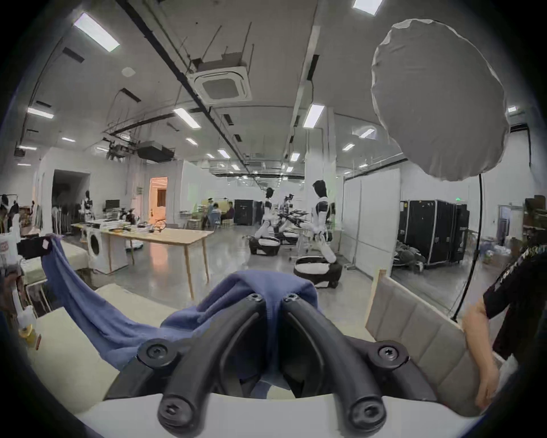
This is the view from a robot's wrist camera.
(1) How long would a straight line from pixel (215, 206) to pixel (311, 177) be (m)? Just the number.
Solution: 3.88
(2) Tell me the distance from the viewpoint to pixel (326, 292). Measure in m. Just the number.
Solution: 2.04
(3) Tell me whether pixel (202, 258) is closer to the camera than pixel (328, 213). Answer yes or no.
Solution: no
(4) What's the distance to pixel (179, 182) from the camera position (m)? Just the number.
Solution: 6.14
(5) Determine the distance from pixel (186, 261) to pixel (179, 182). Measure in m. Just the number.
Solution: 5.86
(6) Pixel (215, 206) or pixel (186, 261): which one is nearer the camera?
Solution: pixel (186, 261)
(7) How far away does pixel (311, 177) sit from the point where this was shot (m)? Just the number.
Solution: 5.60
